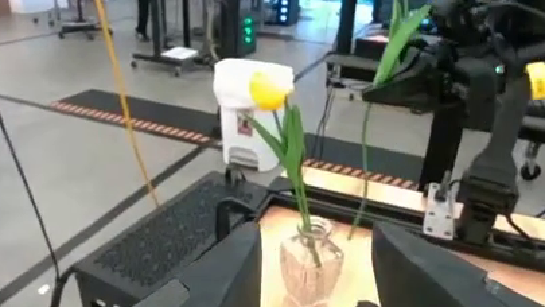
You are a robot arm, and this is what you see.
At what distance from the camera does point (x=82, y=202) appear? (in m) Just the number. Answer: 2.47
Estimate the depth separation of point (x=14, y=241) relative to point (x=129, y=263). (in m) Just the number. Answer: 1.02
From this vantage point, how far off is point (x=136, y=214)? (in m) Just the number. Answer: 2.40
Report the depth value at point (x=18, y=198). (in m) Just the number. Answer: 2.47
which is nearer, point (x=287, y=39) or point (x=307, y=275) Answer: point (x=307, y=275)
